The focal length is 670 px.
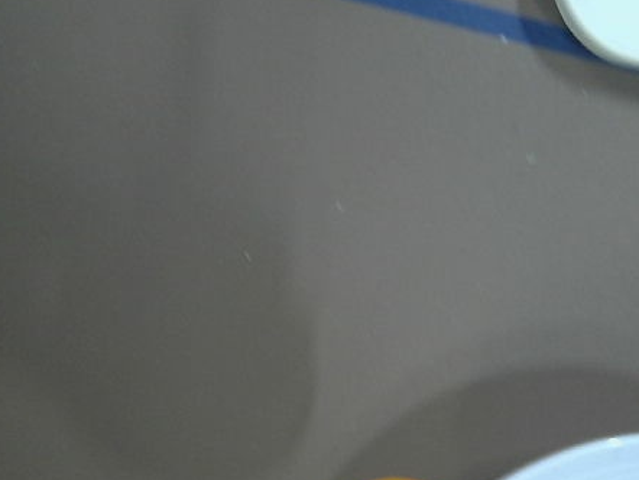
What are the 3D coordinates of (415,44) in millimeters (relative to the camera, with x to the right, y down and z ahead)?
(35, -70, 243)

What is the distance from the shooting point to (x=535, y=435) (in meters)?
0.248

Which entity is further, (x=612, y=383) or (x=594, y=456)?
(x=612, y=383)

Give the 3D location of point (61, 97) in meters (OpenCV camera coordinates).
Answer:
(-0.084, -0.046, 0.226)

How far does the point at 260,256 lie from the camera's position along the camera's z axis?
23.5cm

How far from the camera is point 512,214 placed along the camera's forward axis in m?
0.248

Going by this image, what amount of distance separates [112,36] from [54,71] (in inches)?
0.86

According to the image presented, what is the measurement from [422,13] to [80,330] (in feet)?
0.532

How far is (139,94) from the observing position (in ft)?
0.753

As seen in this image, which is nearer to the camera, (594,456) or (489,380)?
(594,456)

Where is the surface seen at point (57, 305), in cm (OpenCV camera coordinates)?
(-8.6, 2.2, 22.5)

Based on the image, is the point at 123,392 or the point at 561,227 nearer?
the point at 123,392

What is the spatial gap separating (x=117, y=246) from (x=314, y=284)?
67 millimetres

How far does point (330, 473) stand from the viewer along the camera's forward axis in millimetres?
237

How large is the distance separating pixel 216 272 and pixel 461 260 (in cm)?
8.9

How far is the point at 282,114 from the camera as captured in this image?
236mm

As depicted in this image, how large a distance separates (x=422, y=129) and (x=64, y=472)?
171 millimetres

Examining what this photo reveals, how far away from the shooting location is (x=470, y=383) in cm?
24.5

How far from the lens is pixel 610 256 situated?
0.830 ft

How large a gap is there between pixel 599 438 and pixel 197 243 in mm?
169

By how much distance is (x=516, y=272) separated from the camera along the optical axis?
0.813 ft
